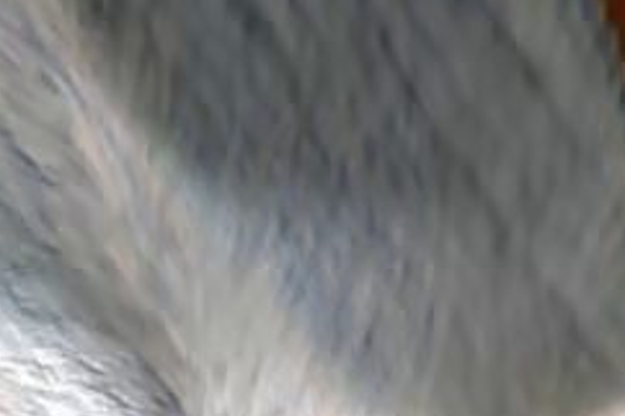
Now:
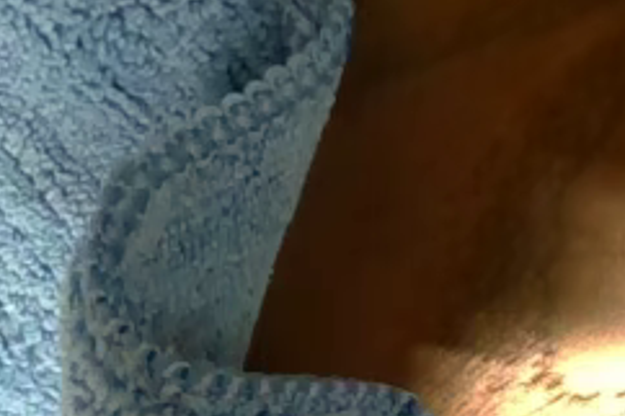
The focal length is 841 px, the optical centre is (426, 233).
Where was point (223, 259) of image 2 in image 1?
moved
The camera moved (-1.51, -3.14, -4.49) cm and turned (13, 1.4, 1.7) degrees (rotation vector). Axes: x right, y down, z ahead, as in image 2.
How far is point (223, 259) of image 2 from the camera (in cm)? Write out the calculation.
In image 1: it moved, so can't triangulate
Estimated depth ≈ 10.7 cm
